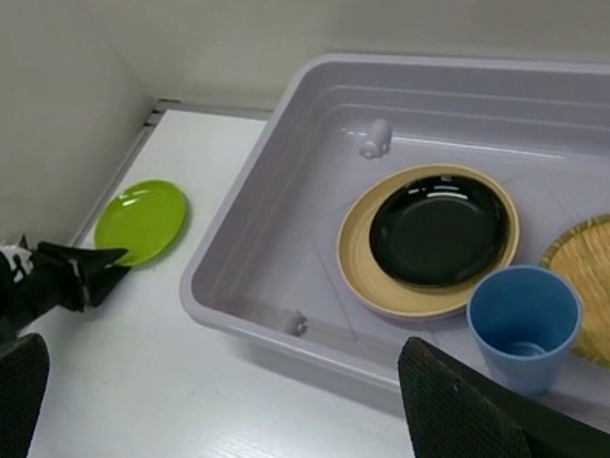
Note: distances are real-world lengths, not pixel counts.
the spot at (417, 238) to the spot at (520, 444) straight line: 24.8 inches
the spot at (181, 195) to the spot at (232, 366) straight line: 11.2 inches
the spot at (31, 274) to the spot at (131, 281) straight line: 5.7 inches
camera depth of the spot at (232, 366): 27.9 inches
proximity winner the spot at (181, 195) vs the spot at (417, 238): the spot at (417, 238)
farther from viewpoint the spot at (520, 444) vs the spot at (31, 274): the spot at (31, 274)
